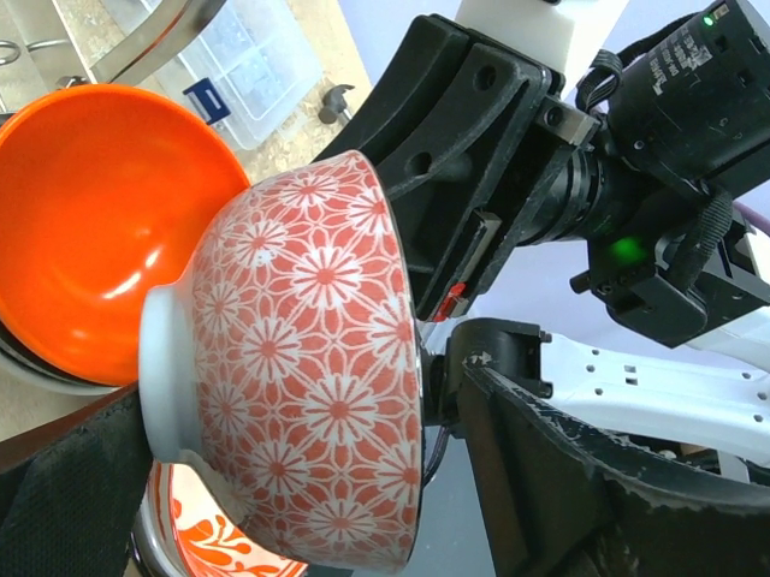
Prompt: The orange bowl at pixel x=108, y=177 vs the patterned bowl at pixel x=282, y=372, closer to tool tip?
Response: the patterned bowl

